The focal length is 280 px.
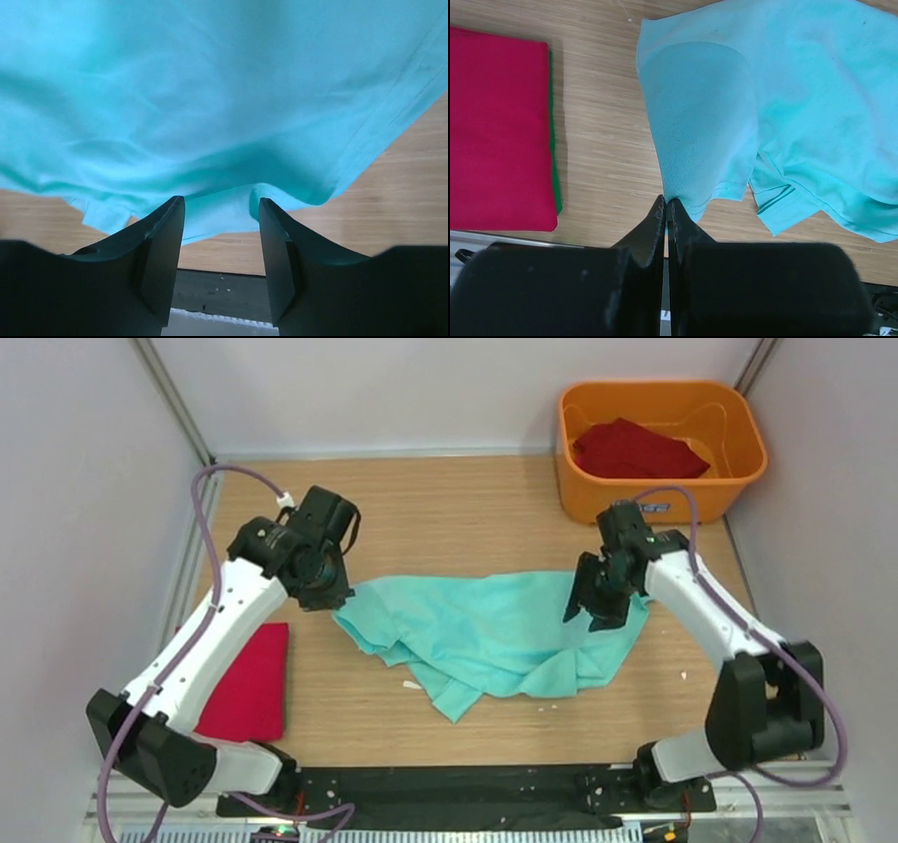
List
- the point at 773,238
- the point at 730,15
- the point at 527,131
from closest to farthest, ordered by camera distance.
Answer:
the point at 730,15, the point at 527,131, the point at 773,238

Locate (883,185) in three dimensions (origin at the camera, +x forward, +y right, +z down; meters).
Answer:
(0.342, 0.262, 0.020)

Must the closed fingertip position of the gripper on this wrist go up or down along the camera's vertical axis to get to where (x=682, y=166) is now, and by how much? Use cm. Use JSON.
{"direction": "up", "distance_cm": 2.0}

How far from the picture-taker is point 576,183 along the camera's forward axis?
0.35m

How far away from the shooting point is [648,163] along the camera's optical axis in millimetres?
346

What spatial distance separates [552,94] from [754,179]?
0.26 m

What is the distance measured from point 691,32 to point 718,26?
0.03 m

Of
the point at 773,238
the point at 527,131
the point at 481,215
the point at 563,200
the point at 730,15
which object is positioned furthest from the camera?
the point at 773,238

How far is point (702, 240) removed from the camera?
87 millimetres

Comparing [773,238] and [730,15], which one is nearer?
[730,15]

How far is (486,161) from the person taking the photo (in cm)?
28.9

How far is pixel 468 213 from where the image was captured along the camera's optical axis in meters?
0.31

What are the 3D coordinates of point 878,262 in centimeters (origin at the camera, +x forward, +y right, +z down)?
(43.1, 32.4, 14.8)

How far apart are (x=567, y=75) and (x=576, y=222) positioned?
194 mm

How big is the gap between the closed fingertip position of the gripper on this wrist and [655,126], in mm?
52

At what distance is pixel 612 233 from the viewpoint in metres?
0.39

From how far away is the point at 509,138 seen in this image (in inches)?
11.19

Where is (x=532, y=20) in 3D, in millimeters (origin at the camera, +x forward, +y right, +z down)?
(277, -145, -152)

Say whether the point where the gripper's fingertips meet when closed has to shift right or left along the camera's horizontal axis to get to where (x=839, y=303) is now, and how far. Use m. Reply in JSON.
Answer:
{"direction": "right", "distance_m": 0.022}

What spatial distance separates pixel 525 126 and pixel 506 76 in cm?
5.1

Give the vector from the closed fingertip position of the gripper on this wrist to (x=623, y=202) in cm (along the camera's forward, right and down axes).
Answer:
(21.8, -6.4, 2.6)

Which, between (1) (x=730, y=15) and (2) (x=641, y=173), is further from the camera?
(2) (x=641, y=173)

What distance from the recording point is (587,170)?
1.136 ft

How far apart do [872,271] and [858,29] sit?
370 millimetres

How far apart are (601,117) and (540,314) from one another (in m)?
0.31

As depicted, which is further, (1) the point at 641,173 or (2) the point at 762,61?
(1) the point at 641,173

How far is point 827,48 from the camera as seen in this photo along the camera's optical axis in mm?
276
